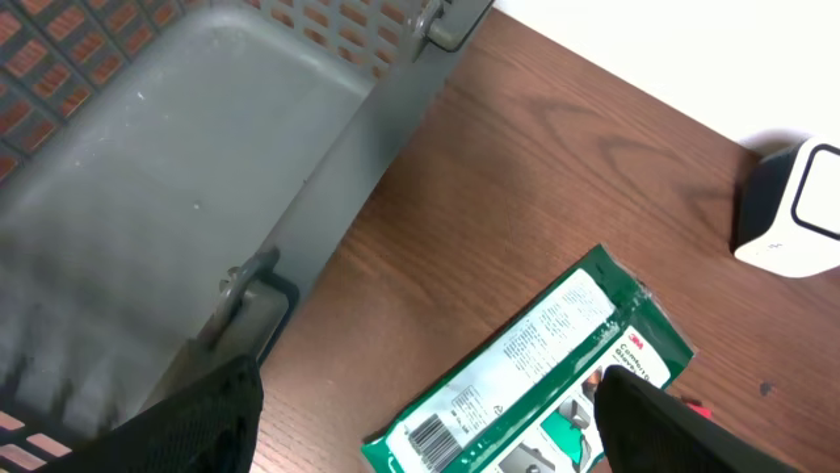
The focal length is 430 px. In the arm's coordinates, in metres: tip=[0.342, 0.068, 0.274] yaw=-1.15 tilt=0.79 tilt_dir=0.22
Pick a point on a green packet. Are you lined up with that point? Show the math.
Green packet: pixel (503, 418)
Where the gripper would land if lowered straight down: (354, 378)
Error right in the image ~ 0.124 m
Error up in the image ~ -0.031 m
Image right, in the arm's axes = (cos(yaw), sin(yaw)) = (cos(-1.15), sin(-1.15)) = (0.408, -0.913)
Image up, in the arm's axes = (-sin(yaw), cos(yaw)) = (0.913, 0.408)
Move = error right * image right + error up * image up = 0.124 * (0.408, -0.913) + (-0.031) * (0.913, 0.408) = (0.022, -0.126) m
New position = tip + move = (0.342, 0.068) + (0.022, -0.126) = (0.364, -0.058) m
Length of the move = sqrt(0.022**2 + (-0.126)**2) = 0.128 m
Lined up (within 0.02 m)? 0.128 >= 0.02, so no
